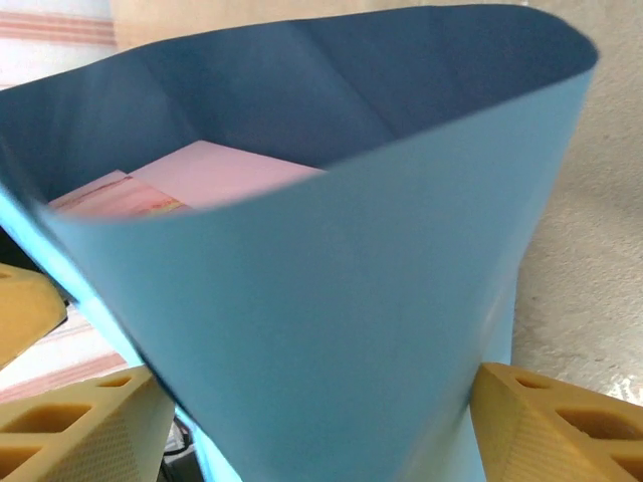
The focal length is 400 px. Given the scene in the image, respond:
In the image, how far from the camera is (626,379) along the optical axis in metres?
0.123

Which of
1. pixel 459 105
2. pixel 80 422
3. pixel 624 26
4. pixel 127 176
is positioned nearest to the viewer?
pixel 80 422

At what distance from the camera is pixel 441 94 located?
152 millimetres

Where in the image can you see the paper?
(332, 331)

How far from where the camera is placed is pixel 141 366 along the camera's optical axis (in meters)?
0.087

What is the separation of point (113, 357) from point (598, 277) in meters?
0.752

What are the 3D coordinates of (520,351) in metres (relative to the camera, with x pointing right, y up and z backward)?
(0.077, -0.043, -0.150)

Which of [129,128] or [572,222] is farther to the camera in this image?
[129,128]

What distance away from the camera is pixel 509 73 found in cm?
13.0

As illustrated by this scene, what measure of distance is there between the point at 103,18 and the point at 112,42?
3.1 centimetres

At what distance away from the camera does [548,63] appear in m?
0.121

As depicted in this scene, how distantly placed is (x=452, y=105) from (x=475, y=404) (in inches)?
4.20

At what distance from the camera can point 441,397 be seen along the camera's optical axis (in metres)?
0.086

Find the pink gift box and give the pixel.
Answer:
(217,173)

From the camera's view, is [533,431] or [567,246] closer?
[533,431]

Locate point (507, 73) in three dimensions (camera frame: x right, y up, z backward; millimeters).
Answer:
(63, 55, -131)

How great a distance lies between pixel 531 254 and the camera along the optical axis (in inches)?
5.46

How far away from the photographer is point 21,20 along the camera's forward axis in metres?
0.503
